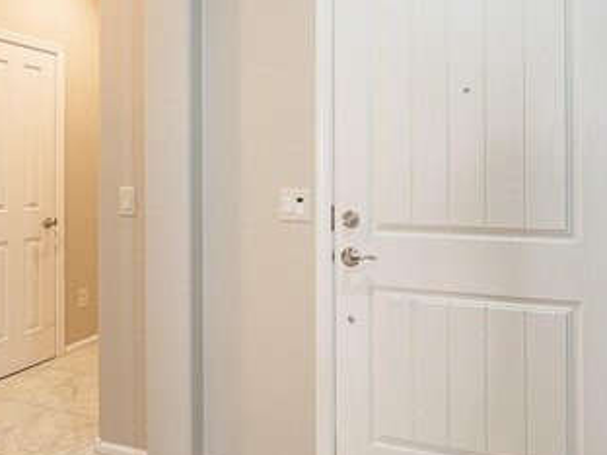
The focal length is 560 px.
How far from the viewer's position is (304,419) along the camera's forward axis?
6.81 ft

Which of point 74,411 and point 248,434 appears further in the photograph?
point 74,411

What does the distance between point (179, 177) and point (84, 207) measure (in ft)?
6.69

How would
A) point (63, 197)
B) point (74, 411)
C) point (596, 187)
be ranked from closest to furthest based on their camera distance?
point (596, 187) → point (74, 411) → point (63, 197)

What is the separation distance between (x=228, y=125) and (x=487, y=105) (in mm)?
921

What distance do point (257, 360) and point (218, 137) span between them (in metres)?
0.86

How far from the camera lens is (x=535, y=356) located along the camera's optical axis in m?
1.79

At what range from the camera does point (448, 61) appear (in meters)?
1.77

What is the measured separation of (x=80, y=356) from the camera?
3.70m

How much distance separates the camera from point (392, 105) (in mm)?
1857

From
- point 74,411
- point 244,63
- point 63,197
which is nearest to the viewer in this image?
point 244,63

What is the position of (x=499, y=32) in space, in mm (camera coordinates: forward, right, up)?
(1711, 600, 608)

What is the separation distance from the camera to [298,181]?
2.01 metres

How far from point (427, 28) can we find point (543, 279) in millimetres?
866

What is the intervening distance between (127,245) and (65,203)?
1.59 m

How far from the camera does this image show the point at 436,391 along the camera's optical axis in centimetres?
190

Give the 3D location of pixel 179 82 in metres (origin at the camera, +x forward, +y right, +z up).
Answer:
(2.02, -0.46, 0.55)

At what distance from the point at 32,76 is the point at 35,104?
17cm

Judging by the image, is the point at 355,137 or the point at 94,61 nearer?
the point at 355,137

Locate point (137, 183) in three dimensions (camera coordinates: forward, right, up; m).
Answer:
(2.28, -0.70, 0.19)

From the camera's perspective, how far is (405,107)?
184 centimetres

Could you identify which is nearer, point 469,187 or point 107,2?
point 469,187

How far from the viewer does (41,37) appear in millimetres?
3343
